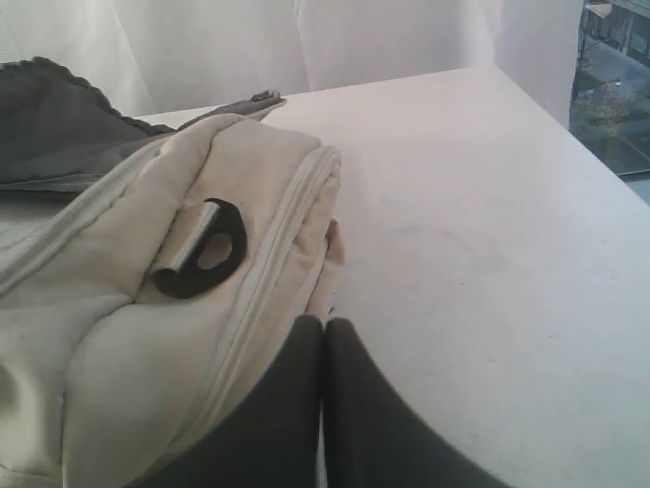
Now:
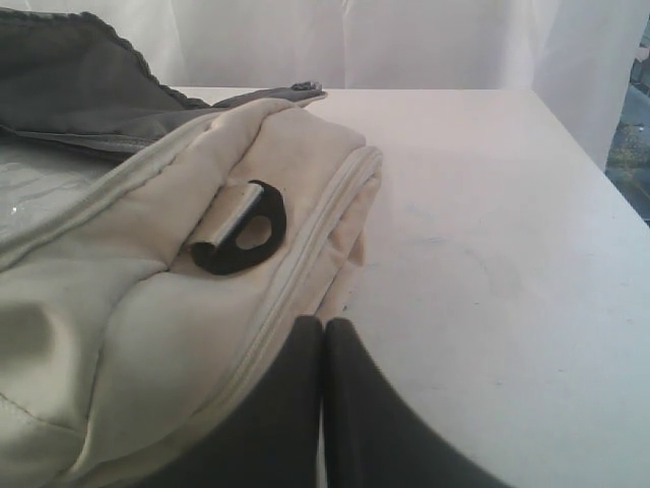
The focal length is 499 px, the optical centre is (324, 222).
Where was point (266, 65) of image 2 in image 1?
[228, 81]
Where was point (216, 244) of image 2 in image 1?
[176, 269]
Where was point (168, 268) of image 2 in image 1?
[133, 300]
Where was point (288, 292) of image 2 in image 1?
[256, 304]
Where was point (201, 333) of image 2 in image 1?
[168, 360]
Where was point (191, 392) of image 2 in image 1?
[165, 421]
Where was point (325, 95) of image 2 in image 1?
[284, 101]
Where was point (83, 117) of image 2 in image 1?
[44, 162]
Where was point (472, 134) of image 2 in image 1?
[439, 117]
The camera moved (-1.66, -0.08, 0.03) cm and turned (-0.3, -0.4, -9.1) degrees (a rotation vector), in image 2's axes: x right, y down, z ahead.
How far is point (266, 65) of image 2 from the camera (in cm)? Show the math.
Same point in image 1: (228, 81)
Lens distortion: small
Corrected for the turn = (228, 81) rotated by (0.3, 0.4, 9.1) degrees = (255, 65)
Disparity in x = 255 - 266 = -11 px
Pixels from centre = 255 - 324 = -69 px
Depth = (focal length * move right - pixels from centre * move ahead) / disparity = (499 * (-1.66) - (-69) * 0.03) / (-11) = (-828.34 - (-2.07)) / (-11) = -826.27 / (-11) = 75.1 cm
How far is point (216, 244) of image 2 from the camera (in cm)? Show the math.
Same point in image 1: (176, 269)
Lens distortion: small
Corrected for the turn = (176, 269) rotated by (0.3, 0.4, 9.1) degrees = (174, 243)
Disparity in x = 174 - 216 = -42 px
Pixels from centre = 174 - 324 = -150 px
Depth = (focal length * move right - pixels from centre * move ahead) / disparity = (499 * (-1.66) - (-150) * 0.03) / (-42) = (-828.34 - (-4.5)) / (-42) = -823.84 / (-42) = 19.6 cm
